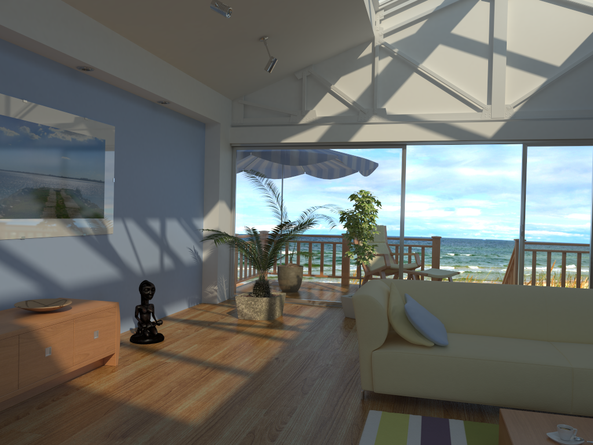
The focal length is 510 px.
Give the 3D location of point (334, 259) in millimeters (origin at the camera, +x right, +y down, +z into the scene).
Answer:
(468, 461, 6333)

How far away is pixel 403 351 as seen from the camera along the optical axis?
3015 millimetres

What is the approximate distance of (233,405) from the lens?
9.82 feet

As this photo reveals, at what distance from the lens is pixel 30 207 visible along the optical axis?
3563 millimetres

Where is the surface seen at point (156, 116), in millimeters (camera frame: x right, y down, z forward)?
(-1411, -1062, 5159)

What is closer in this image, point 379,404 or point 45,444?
point 45,444

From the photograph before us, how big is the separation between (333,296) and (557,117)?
3.25 meters

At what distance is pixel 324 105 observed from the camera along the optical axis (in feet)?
20.7

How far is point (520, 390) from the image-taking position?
2830mm

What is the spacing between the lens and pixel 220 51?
201 inches

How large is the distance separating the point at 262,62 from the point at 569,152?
352 centimetres

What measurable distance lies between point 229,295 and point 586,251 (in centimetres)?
422

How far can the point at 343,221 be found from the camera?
18.9 feet

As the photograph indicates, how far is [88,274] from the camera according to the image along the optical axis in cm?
420

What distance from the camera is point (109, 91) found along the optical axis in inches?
174

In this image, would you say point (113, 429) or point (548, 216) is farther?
point (548, 216)

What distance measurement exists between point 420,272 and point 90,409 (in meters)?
4.53

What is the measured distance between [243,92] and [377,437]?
4825 millimetres

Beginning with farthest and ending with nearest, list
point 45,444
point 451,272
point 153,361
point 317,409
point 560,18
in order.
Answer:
point 451,272, point 560,18, point 153,361, point 317,409, point 45,444

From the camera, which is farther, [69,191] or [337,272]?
[337,272]

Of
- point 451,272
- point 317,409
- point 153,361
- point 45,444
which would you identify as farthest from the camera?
point 451,272

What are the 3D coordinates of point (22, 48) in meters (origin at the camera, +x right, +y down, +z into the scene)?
(-1.85, -1.17, 3.47)

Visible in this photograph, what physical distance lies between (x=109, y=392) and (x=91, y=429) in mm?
546
